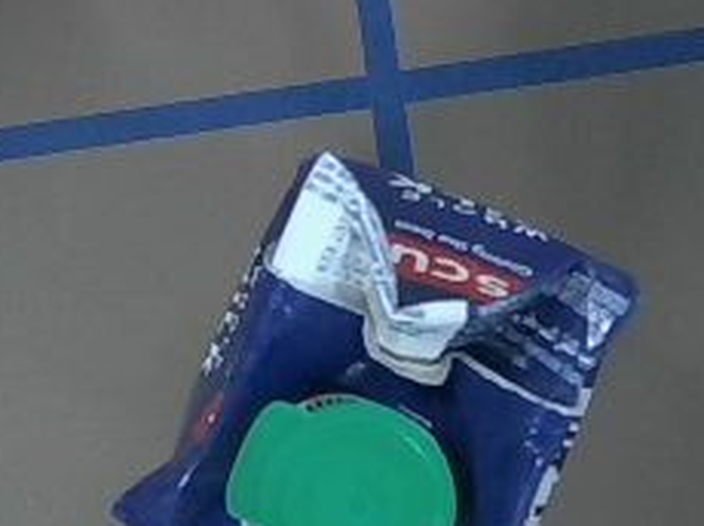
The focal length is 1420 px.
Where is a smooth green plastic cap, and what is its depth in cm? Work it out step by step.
Location: (344, 493)
Edge pixels: (228, 504), (454, 504)
Size in the image = 454 - 228 = 226 px
Real size ≈ 3.4 cm
Depth = focal length * real size / size in the image = 1420 * 3.4 / 226 = 21.4 cm
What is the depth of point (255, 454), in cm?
21.8
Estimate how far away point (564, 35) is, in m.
0.422
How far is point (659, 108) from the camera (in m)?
0.418
